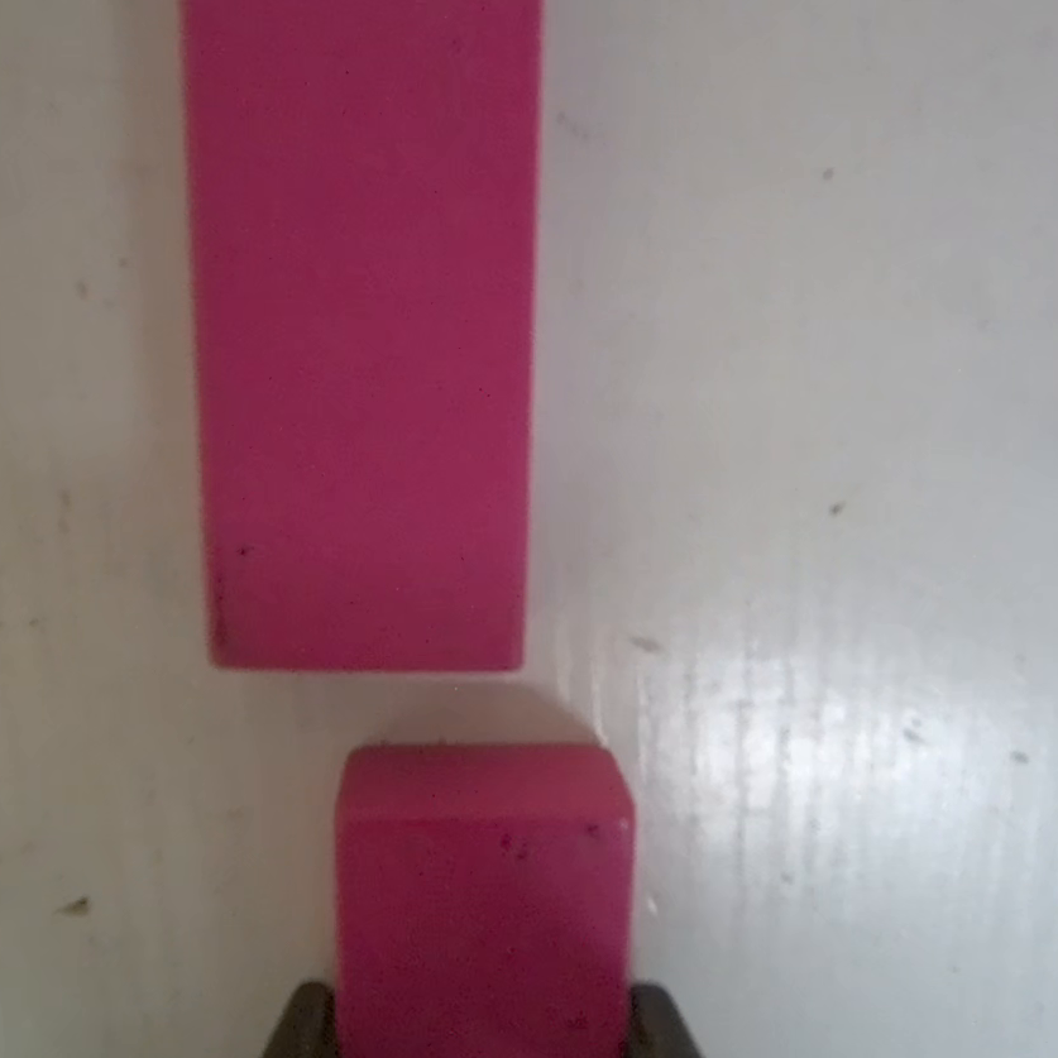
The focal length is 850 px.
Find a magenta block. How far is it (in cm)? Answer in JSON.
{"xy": [483, 884], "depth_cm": 7.9}
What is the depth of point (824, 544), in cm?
8.8
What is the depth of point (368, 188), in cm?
6.9
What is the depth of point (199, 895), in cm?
9.4
